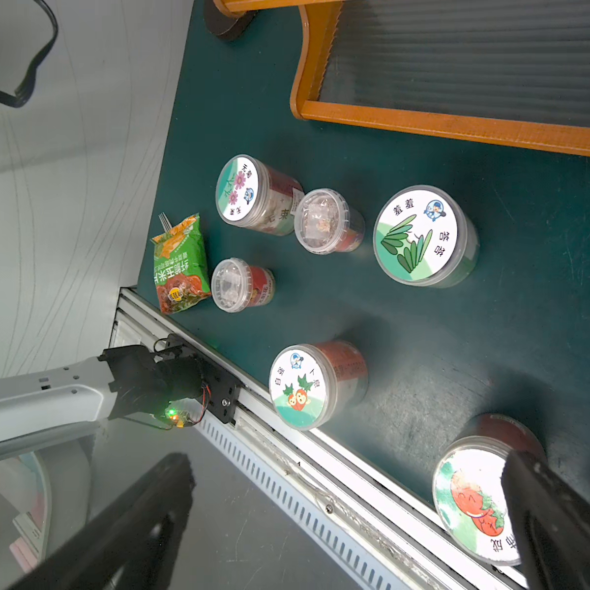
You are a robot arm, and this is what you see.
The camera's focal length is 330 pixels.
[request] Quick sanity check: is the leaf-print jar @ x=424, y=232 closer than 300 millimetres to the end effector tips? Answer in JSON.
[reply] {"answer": true}
